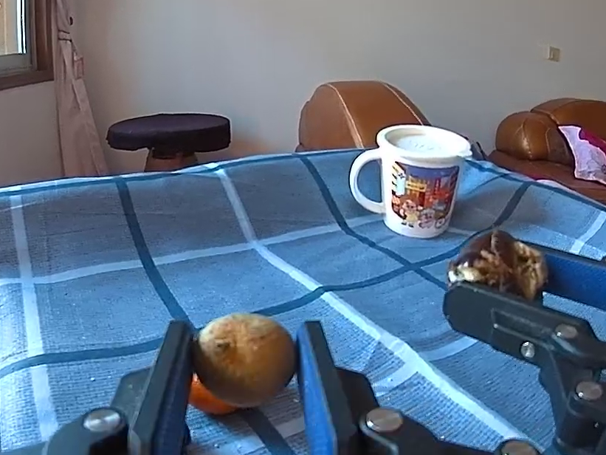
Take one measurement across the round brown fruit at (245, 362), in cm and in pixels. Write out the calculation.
Actual span ≈ 2.5 cm
Edge pixels: (245, 312), (245, 408)
Apparent span = 408 − 312 = 96 px
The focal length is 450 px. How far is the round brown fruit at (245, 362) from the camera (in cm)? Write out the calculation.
Depth = focal length × actual span ÷ apparent span = 450 × 2.5 ÷ 96 = 11.7 cm
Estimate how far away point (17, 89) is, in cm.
185.8
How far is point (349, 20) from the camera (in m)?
2.270
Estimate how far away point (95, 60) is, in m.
2.414
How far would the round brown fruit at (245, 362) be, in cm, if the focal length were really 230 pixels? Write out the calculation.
Depth = focal length × actual span ÷ apparent span = 230 × 2.5 ÷ 96 = 6.0 cm
